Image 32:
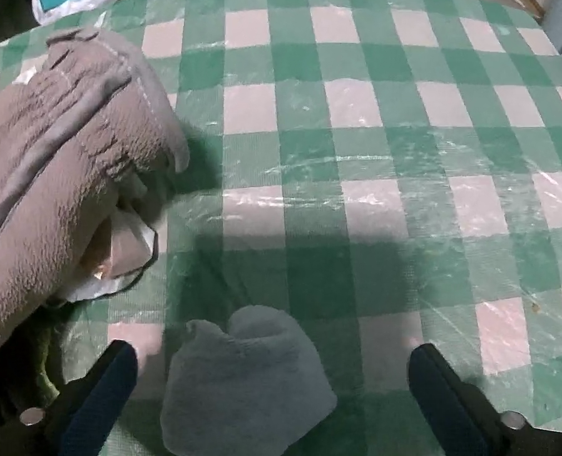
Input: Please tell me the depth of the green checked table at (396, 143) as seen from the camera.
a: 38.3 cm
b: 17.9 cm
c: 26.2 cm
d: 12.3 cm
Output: b
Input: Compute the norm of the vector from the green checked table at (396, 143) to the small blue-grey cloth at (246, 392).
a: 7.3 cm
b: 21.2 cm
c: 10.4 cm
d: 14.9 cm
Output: d
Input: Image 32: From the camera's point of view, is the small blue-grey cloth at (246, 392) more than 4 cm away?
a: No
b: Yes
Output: b
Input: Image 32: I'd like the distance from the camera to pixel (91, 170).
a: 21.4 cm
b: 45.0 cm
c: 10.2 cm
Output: c
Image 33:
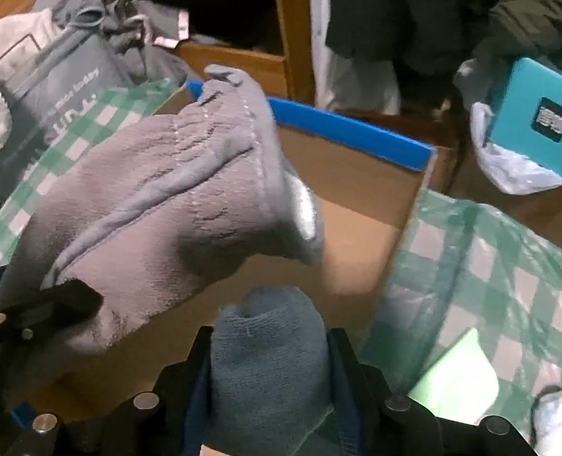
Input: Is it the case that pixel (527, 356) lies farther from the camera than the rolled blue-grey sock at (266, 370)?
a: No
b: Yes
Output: b
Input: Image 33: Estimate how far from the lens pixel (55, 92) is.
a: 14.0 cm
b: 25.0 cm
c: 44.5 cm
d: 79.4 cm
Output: c
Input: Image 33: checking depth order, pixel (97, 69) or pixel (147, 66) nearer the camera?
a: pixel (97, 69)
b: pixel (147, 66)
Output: a
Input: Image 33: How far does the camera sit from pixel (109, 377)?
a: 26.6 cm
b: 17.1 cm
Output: a
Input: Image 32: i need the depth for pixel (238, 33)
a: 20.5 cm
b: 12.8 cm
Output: a
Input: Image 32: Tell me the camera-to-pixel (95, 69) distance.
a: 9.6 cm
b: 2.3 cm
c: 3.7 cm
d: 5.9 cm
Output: a
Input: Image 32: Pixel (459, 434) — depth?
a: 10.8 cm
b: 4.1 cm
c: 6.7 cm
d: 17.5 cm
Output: c
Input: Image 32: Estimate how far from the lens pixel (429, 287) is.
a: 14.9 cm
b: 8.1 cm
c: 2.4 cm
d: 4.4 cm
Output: a
